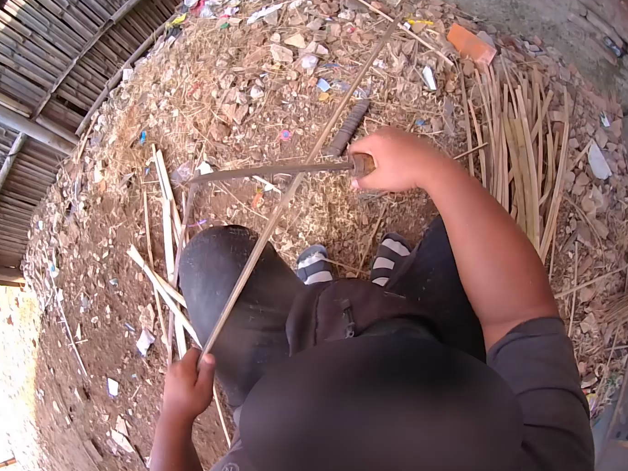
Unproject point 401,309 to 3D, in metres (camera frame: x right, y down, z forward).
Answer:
(0.103, 0.086, 0.312)

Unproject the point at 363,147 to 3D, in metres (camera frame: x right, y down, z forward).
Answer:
(0.068, -0.120, 0.368)

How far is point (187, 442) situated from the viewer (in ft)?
0.995

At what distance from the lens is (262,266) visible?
0.432 m

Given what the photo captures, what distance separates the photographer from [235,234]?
43.8cm

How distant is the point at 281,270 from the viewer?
0.448m

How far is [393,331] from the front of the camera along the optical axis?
260 mm

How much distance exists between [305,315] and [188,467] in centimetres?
30.8

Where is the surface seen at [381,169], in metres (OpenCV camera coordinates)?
(0.088, -0.085, 0.352)

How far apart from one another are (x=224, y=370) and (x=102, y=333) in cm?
91.7

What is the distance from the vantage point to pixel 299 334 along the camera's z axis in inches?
12.01

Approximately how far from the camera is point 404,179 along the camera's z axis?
0.339 metres

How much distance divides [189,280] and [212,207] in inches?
21.50

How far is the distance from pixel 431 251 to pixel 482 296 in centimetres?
11.9

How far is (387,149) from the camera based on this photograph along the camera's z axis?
0.340m

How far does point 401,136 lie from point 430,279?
0.204 m

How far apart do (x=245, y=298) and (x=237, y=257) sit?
6.5 centimetres

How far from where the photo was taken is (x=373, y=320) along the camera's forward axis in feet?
0.940
